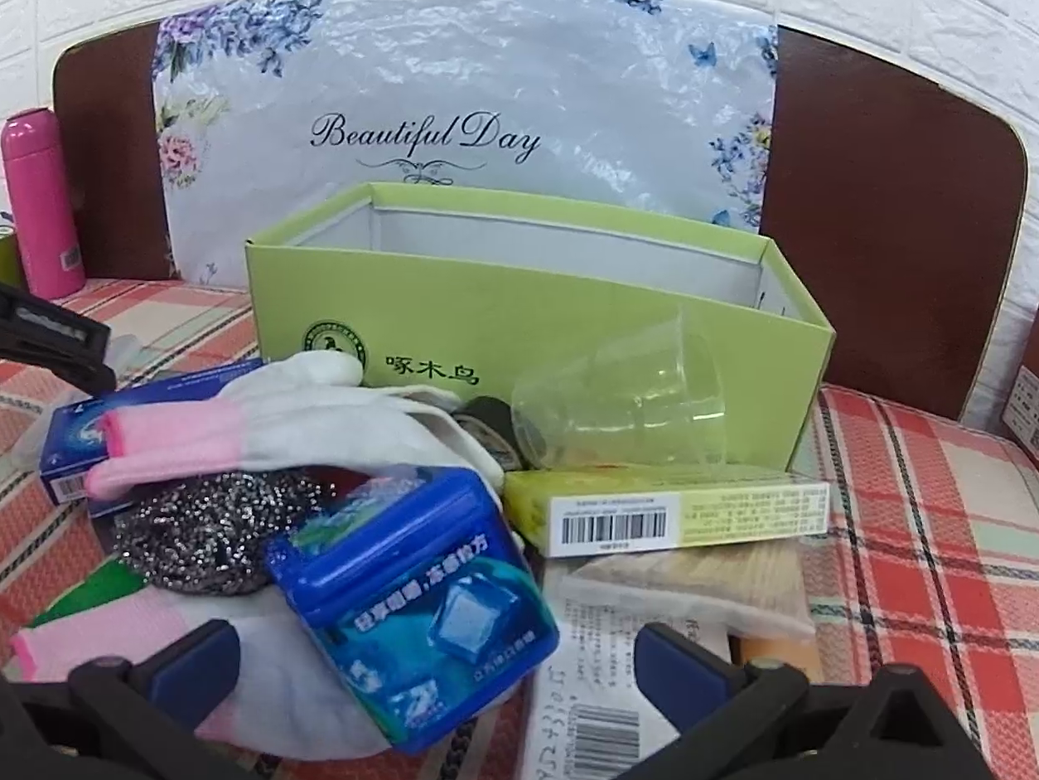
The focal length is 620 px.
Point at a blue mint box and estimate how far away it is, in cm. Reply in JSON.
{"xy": [412, 583], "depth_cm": 14.0}
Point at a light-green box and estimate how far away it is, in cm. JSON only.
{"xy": [443, 284], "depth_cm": 26.6}
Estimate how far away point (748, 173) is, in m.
0.331
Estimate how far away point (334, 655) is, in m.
0.135
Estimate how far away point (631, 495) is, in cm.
19.9
